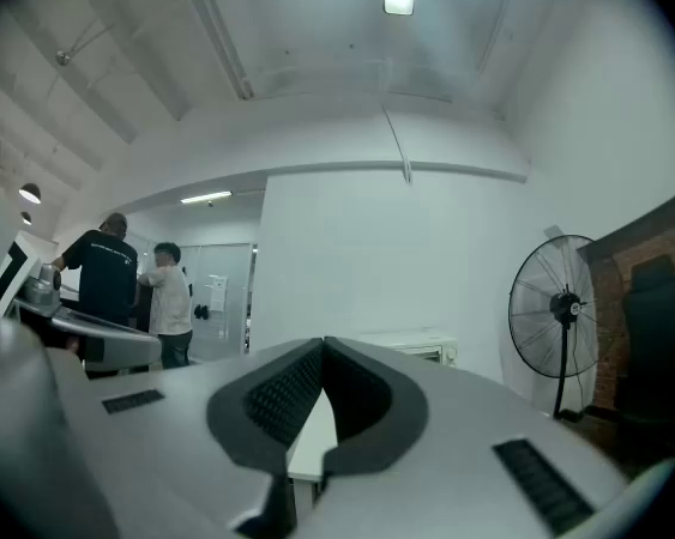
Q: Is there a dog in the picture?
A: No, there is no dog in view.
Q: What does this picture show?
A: A wide-angle view past a gripper with dark fingers shows a white-walled room with two people standing at the left, a pale appliance near the middle and a black fan at the right.
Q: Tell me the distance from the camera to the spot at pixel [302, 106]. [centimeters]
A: 126.1 cm
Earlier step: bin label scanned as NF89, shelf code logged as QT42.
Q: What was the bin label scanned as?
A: NF89
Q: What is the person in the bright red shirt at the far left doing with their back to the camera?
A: The person at the far left is wearing a dark shirt, not a bright red one, and it isn't clear what they are doing.
